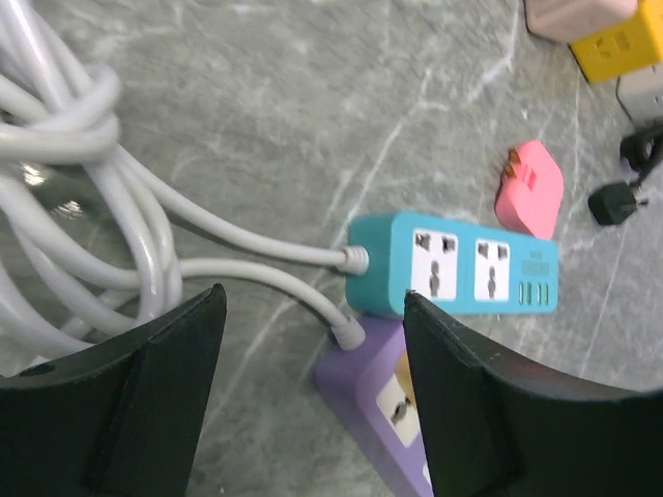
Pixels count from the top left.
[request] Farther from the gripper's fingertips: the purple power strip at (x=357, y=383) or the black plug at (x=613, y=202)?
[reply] The black plug
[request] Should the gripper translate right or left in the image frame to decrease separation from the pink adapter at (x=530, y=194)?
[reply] Right
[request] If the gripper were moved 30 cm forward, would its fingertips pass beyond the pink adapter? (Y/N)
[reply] Y
